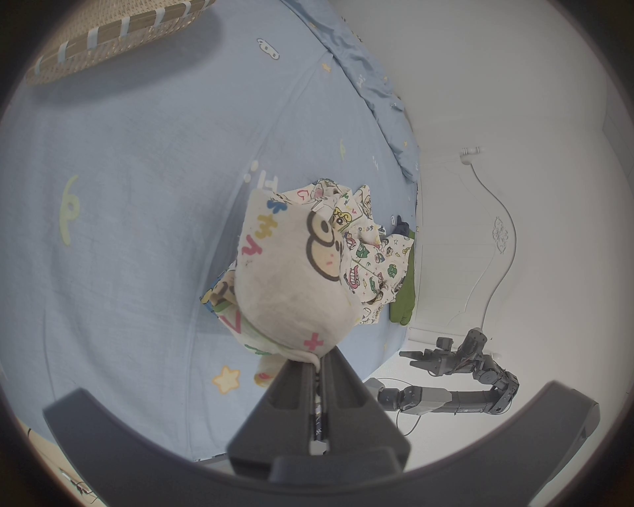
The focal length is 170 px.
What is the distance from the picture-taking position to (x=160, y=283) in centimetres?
11.4

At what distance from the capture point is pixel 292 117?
0.222 meters

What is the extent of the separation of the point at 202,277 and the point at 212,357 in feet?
0.283

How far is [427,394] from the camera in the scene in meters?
0.394

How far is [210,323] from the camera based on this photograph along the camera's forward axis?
147 mm

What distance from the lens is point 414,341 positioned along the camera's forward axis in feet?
2.879

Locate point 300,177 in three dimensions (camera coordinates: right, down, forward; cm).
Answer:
(-2.4, -11.3, 24.1)

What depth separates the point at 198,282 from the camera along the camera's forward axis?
0.141 meters

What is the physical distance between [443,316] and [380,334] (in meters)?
0.591

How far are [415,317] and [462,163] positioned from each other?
1151 millimetres

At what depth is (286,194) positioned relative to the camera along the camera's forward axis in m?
0.219

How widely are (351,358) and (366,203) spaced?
1.266 feet

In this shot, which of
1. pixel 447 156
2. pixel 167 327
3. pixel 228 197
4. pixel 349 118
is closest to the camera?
pixel 167 327

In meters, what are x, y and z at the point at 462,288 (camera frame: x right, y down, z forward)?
(0.838, 0.199, 0.788)

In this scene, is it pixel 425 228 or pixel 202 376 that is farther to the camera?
pixel 425 228

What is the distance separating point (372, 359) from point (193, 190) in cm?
62.1

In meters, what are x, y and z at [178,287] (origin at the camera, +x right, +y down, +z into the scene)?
(-0.124, 0.031, 0.126)

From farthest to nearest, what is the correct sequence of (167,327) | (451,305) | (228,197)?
(451,305) > (228,197) > (167,327)

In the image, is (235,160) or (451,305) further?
(451,305)

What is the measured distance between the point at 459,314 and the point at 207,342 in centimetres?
113.3

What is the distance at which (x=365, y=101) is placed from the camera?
0.452 meters

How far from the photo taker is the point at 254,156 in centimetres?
18.1
